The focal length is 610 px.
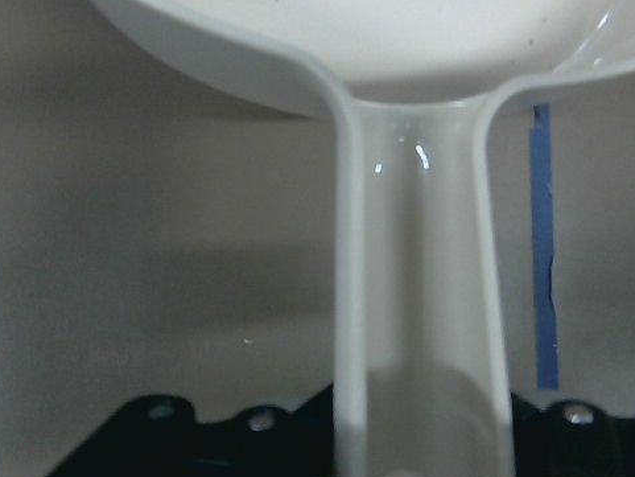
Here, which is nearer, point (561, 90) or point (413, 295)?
point (413, 295)

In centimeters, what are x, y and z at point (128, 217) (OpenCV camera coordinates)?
(-7.6, -0.9, 25.4)

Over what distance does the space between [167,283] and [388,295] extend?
0.466ft

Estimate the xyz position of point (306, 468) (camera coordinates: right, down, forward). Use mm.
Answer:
(-2, 35, 94)

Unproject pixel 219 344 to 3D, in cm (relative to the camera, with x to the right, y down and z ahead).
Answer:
(-3.9, 4.3, 24.9)

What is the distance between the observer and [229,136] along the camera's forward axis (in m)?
0.261

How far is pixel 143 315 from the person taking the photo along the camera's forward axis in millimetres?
249

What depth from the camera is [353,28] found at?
0.200 m

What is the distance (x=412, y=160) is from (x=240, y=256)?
128 millimetres

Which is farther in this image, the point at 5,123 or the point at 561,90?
the point at 5,123

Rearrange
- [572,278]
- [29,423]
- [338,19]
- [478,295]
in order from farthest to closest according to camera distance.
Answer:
[572,278] → [29,423] → [338,19] → [478,295]

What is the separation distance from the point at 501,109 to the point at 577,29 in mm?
86

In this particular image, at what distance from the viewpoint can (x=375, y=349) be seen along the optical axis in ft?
0.410

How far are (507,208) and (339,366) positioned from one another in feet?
0.579

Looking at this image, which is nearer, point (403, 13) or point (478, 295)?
point (478, 295)

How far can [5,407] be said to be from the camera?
239 mm

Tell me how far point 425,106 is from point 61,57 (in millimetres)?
181

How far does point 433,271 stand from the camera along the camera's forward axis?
0.132 m

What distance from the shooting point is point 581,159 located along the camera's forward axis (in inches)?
10.87

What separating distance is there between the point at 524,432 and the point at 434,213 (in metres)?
0.050

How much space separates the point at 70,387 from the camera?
0.242 metres

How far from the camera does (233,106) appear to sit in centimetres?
26.4

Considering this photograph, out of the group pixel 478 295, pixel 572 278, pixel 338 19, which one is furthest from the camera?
pixel 572 278
